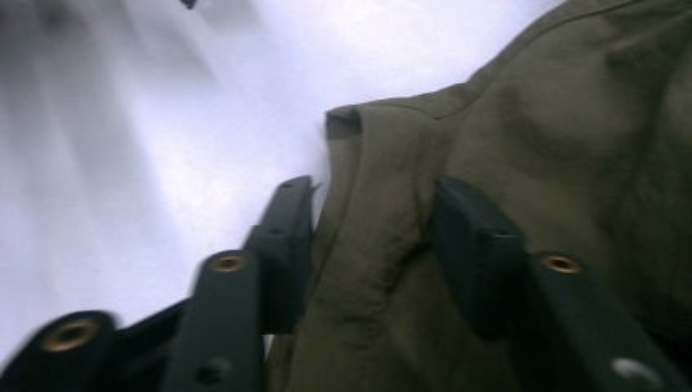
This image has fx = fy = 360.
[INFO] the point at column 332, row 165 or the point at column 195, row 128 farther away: point at column 195, row 128
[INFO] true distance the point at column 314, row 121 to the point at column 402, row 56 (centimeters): 5
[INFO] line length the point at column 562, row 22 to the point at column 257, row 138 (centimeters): 13
